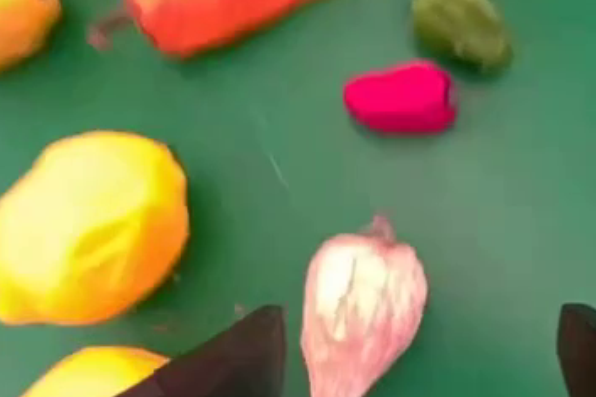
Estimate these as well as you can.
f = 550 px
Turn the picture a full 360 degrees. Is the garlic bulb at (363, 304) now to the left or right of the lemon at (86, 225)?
right
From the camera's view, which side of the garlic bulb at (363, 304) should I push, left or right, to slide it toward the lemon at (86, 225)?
right
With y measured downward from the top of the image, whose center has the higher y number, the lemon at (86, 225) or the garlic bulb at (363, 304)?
the garlic bulb
